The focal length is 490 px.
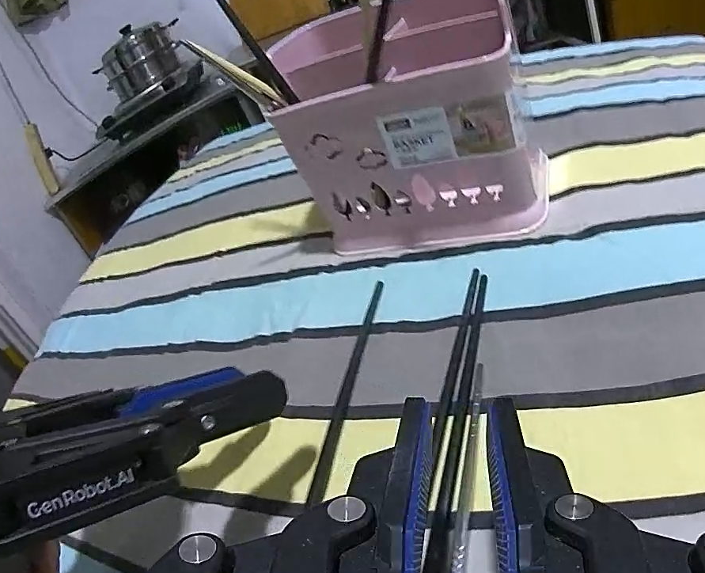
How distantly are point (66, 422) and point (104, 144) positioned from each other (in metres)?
1.54

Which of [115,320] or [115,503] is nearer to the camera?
[115,503]

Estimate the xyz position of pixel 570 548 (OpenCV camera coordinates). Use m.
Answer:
(0.033, 0.043, 0.065)

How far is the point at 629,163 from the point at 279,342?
0.820 feet

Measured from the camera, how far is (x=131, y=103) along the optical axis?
1266 millimetres

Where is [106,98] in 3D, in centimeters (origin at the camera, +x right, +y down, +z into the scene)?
(-95.9, -68.6, 157.4)

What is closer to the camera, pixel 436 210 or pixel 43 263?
pixel 436 210

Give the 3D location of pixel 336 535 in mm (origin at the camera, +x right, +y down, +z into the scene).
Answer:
(-4, 40, 73)

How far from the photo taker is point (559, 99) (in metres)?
0.37

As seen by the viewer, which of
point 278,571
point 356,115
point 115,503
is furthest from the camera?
point 356,115

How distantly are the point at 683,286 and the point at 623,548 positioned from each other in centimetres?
17.7

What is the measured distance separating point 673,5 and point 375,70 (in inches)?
66.10

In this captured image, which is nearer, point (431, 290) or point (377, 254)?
point (431, 290)

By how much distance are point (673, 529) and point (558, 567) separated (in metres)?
0.11

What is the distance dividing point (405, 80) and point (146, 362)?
263 mm

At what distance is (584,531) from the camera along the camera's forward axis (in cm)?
6.5

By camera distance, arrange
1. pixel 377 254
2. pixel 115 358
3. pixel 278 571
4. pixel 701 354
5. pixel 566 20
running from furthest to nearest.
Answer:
pixel 566 20, pixel 115 358, pixel 377 254, pixel 701 354, pixel 278 571

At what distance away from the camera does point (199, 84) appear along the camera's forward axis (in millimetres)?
1362

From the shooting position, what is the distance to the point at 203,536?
0.07 meters

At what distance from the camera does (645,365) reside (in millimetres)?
175

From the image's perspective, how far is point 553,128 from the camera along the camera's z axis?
1.120ft

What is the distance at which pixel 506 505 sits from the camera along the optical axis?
0.08m

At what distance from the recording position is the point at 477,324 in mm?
234
